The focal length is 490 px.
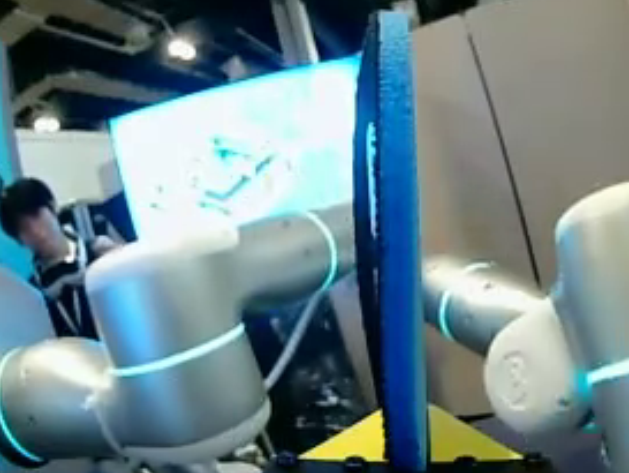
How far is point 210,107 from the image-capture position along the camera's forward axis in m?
1.78

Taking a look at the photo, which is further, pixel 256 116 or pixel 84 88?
pixel 84 88

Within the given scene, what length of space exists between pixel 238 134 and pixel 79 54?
18.117 feet

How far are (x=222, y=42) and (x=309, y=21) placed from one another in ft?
4.24

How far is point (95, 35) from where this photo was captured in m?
5.77

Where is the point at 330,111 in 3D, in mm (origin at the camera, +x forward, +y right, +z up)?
(1850, 54, 483)

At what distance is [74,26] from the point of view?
548.9cm

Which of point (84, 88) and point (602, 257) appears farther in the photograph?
point (84, 88)

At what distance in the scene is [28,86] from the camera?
226.18 inches

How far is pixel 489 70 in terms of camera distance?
1.76m

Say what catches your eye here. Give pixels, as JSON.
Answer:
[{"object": "insole", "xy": [392, 312]}]

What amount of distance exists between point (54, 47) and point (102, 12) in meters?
0.87

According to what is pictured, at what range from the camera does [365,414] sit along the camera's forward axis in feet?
7.89

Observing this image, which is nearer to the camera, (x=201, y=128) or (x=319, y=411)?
(x=201, y=128)

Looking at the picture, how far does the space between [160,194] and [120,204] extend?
2.981 feet

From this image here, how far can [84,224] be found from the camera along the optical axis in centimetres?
257.1

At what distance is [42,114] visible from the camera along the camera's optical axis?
6.05 m

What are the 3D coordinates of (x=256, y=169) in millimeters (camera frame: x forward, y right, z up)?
(1833, -223, 251)
